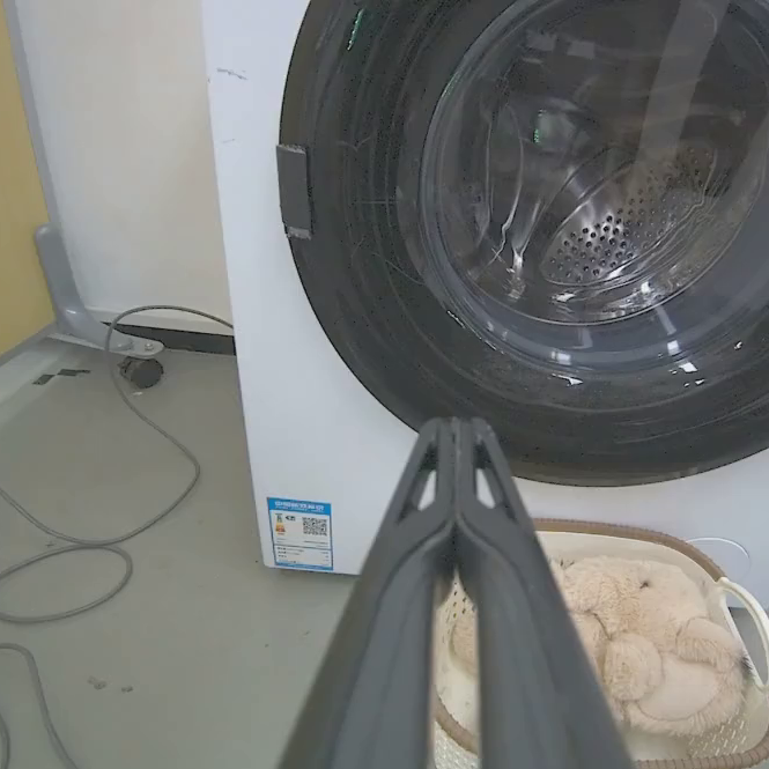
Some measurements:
### Can I get the width of the small printed label in centimetres?
To grasp the small printed label, the gripper must open about 6.8cm.

### Range to the small printed label in centimetres?
Relative to the camera, the small printed label sits at a depth of 62.0cm.

### Which is at a greater distance from the camera, the white woven basket or the washing machine?
As for the white woven basket and the washing machine, the farther away is the washing machine.

### How distant is the washing machine at pixel <711, 267> from the small printed label at pixel <301, 522> in centimetres?
Measured point to point, the small printed label at pixel <301, 522> and the washing machine at pixel <711, 267> are 48.6cm apart.

